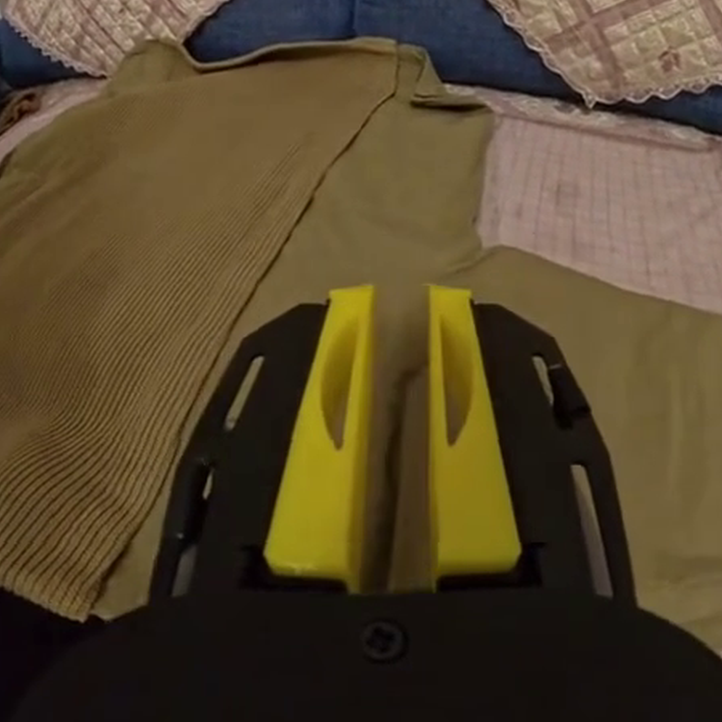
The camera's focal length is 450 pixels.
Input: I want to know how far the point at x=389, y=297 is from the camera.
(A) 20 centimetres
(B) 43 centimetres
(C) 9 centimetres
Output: (B)
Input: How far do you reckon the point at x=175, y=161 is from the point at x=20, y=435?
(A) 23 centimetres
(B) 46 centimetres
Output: (B)
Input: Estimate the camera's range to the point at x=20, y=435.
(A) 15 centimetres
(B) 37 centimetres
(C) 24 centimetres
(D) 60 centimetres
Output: (B)
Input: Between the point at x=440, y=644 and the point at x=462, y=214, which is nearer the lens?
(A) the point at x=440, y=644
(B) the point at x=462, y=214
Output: (A)
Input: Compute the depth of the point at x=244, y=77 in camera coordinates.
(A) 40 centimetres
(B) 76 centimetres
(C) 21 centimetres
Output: (B)
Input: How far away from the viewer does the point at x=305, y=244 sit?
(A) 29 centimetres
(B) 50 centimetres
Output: (B)
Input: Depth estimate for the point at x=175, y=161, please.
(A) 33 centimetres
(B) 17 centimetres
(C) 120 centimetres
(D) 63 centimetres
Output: (D)
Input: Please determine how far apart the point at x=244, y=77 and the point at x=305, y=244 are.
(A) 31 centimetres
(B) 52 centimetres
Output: (B)
